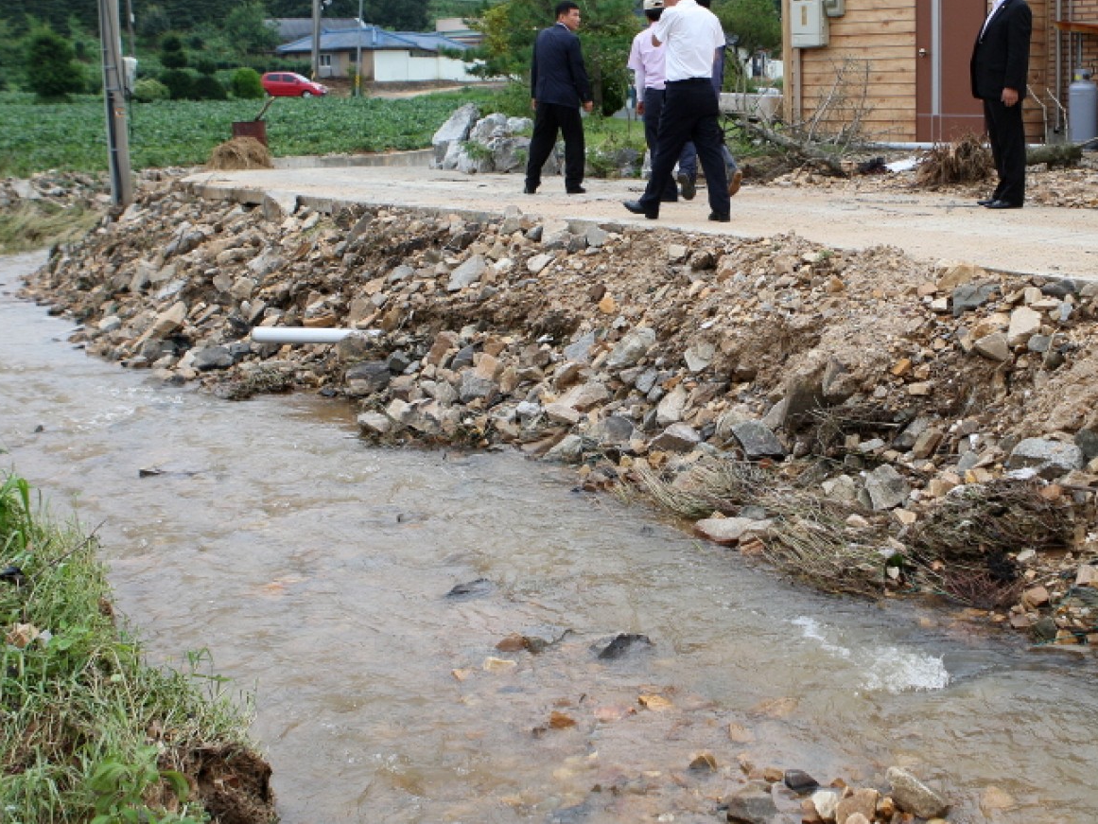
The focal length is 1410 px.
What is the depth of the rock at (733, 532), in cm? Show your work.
Opposite edges: (694, 529), (771, 526)
Physical size ≈ 35.8 cm
Apparent size = sqrt((771 - 694)^2 + (529 - 526)^2) = 77 px
Depth = focal length * physical size / apparent size = 1410 * 35.8 / 77 = 655.6 cm
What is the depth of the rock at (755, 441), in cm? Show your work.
Opposite edges: (732, 427), (784, 455)
Physical size ≈ 30.8 cm
Apparent size = sqrt((784 - 732)^2 + (455 - 427)^2) = 59 px
Depth = focal length * physical size / apparent size = 1410 * 30.8 / 59 = 736.1 cm
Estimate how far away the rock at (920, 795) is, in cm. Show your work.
Opposite edges: (886, 770), (946, 814)
Physical size ≈ 21.4 cm
Apparent size = sqrt((946 - 886)^2 + (814 - 770)^2) = 74 px
Depth = focal length * physical size / apparent size = 1410 * 21.4 / 74 = 407.8 cm
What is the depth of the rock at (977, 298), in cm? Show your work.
Opposite edges: (950, 306), (999, 285)
Physical size ≈ 28.3 cm
Apparent size = sqrt((999 - 950)^2 + (306 - 285)^2) = 53 px
Depth = focal length * physical size / apparent size = 1410 * 28.3 / 53 = 752.9 cm
